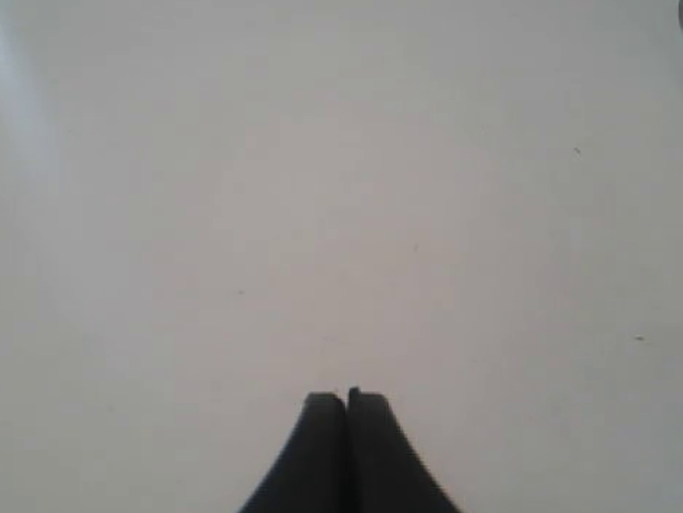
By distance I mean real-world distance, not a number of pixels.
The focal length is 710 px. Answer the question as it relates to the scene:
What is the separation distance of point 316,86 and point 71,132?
15.5 cm

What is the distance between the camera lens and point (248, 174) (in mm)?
392

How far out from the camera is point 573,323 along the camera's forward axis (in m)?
0.30

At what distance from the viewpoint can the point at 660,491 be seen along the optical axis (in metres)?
0.24

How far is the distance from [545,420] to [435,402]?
40mm

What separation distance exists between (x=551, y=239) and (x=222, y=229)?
0.525ft

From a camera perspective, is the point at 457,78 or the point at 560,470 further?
the point at 457,78

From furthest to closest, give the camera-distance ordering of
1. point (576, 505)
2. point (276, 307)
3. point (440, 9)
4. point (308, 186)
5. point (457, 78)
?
point (440, 9), point (457, 78), point (308, 186), point (276, 307), point (576, 505)

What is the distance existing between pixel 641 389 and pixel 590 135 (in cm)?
17.8

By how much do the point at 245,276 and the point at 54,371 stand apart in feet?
0.30

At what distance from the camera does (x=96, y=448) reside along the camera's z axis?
265 millimetres

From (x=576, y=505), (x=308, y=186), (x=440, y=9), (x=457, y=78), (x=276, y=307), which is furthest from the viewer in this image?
(x=440, y=9)

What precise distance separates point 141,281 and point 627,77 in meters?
0.32

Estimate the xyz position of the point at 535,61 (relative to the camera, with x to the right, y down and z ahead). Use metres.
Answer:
(0.127, -0.127, 0.469)

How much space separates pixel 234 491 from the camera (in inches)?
9.80

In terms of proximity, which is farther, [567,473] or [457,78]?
[457,78]

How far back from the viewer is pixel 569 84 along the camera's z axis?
0.44 metres

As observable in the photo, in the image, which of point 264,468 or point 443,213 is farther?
point 443,213

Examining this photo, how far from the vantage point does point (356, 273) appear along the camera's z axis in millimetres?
327

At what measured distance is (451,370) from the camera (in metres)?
0.28

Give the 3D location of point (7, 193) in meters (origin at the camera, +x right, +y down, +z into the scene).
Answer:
(-0.180, -0.034, 0.387)

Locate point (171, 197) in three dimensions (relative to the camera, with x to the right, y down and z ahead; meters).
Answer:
(-0.090, -0.031, 0.379)

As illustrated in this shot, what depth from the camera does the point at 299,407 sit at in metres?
0.27
